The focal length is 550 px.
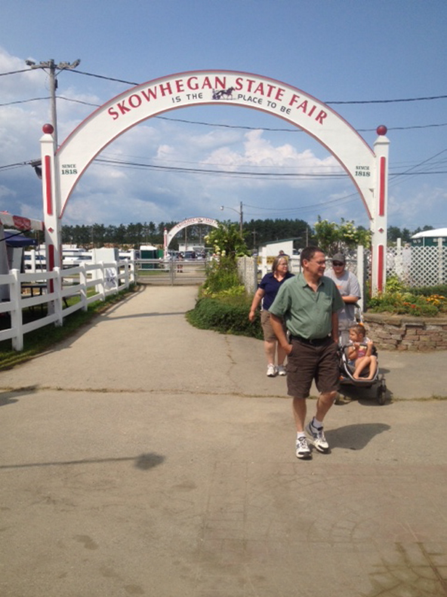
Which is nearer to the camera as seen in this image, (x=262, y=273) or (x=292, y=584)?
(x=292, y=584)

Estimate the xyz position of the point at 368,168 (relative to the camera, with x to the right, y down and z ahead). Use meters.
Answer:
(3.26, -2.91, 12.37)

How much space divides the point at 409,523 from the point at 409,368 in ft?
17.5

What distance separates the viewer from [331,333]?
16.5ft

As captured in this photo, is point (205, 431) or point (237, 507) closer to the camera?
point (237, 507)

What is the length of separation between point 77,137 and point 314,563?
10.9 meters

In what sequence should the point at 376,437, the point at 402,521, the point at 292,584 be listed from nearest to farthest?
1. the point at 292,584
2. the point at 402,521
3. the point at 376,437

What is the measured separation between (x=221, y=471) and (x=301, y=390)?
99 centimetres

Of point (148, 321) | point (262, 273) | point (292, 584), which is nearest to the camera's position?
point (292, 584)

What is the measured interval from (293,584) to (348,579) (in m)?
0.32

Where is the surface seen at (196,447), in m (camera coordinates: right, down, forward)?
(-0.26, 1.40, 5.15)

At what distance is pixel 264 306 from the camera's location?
8211 mm

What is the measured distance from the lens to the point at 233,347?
9.85 m

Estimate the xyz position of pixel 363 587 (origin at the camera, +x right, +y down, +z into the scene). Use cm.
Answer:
(78, 160, 305)

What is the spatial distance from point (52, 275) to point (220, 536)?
863 centimetres

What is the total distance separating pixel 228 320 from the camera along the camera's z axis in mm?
11078

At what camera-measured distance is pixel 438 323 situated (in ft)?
33.3

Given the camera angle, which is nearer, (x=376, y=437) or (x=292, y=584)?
(x=292, y=584)

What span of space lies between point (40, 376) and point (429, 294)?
342 inches

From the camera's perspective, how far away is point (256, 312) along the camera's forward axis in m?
10.5

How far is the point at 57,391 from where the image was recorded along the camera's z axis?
23.1 ft

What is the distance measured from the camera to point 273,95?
12203 mm

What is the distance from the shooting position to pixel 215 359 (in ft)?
29.1
